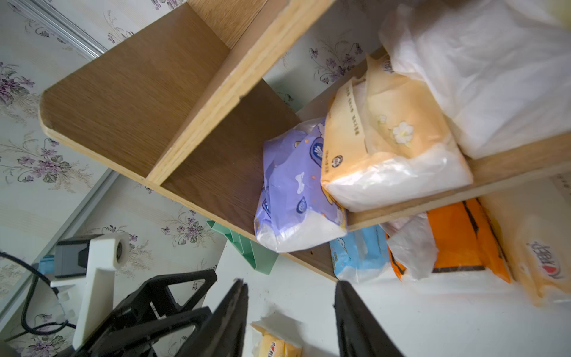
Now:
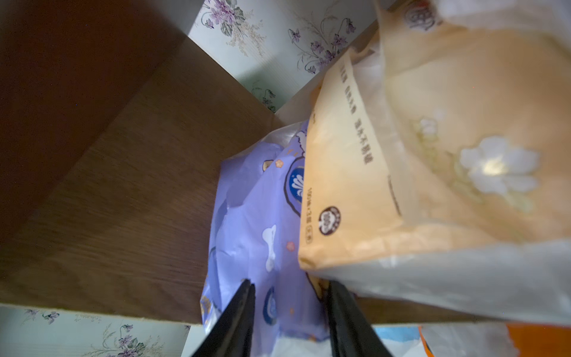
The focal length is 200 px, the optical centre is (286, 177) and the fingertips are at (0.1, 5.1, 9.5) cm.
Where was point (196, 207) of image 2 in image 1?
[248, 168]
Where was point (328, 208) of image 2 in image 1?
[337, 156]
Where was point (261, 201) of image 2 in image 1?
[295, 160]
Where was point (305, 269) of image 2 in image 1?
[324, 185]
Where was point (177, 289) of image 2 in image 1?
[241, 211]
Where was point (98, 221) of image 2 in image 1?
[204, 164]
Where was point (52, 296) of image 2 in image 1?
[190, 196]
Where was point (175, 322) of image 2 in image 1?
[240, 229]
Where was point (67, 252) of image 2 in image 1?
[193, 176]
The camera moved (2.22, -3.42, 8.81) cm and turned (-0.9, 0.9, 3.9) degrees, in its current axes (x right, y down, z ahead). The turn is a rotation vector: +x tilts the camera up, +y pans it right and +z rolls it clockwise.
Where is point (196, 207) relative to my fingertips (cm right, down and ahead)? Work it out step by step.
Match in image 1: (248, 168)
Lens distortion: small
Corrected for the turn = (248, 168) rotated by (0.9, -0.9, -3.9) degrees = (244, 168)
Shift in x = 244 - 196 = 48 px
Pixels from centre = 244 - 286 = -42 px
Depth = (focal length * move right - pixels from centre * move ahead) / shift = (200 * 2.22 - (-42) * 8.81) / 48 = (444 - (-370.02)) / 48 = 814.02 / 48 = 17.0 cm
Right of the camera: about -7.7 cm
Down from the camera: about 2.3 cm
Offset = (right, down, depth) - fingertips = (-7.7, 2.3, 17.0) - (0.1, 5.1, 9.5) = (-7.8, -2.8, 7.5) cm
Between the fingers? no
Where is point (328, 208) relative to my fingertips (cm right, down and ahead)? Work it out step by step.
Match in image 1: (337, 156)
Lens distortion: small
Corrected for the turn = (337, 156) rotated by (0.9, -0.9, -3.9) degrees = (332, 150)
Shift in y = 150 - 208 = -58 px
Pixels from centre = 150 - 177 = -27 px
Depth = (focal length * move down - pixels from centre * move ahead) / shift = (200 * (-3.42) - (-27) * 8.81) / (-58) = (-684 - (-237.87)) / (-58) = -446.13 / (-58) = 7.7 cm
Right of the camera = (x - centre x) * depth / focal length = (328 - 286) * 7.7 / 200 = 1.6 cm
Down from the camera = (y - centre y) * depth / focal length = (208 - 177) * 7.7 / 200 = 1.2 cm
Offset = (right, down, depth) - fingertips = (1.6, 1.2, 7.7) - (0.1, 5.1, 9.5) = (1.5, -3.9, -1.8) cm
Between the fingers? no
